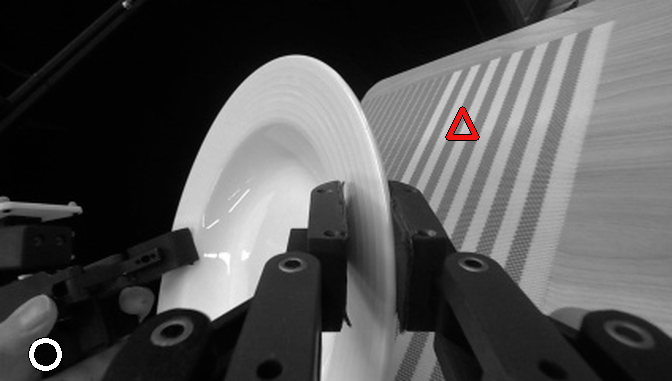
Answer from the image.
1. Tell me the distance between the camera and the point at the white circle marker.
202 mm
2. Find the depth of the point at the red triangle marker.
331 mm
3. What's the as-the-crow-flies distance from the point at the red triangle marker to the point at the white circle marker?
359 mm
